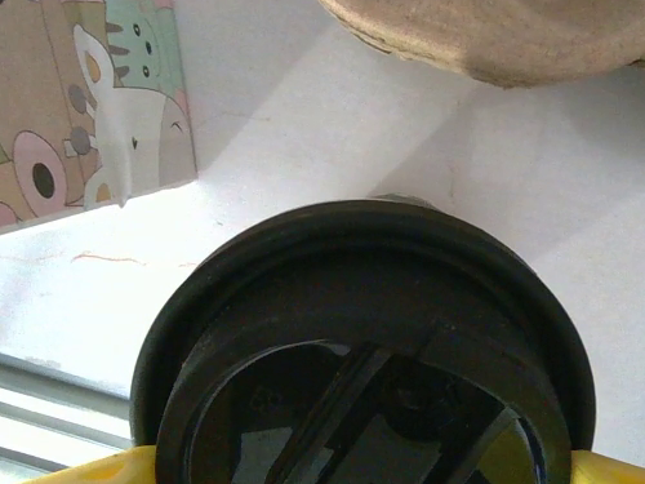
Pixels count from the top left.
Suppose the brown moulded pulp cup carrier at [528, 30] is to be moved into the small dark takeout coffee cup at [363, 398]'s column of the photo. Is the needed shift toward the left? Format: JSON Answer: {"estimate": "yes"}
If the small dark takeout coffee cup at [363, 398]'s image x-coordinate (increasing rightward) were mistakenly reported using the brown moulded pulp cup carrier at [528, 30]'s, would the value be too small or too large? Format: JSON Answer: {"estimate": "too large"}
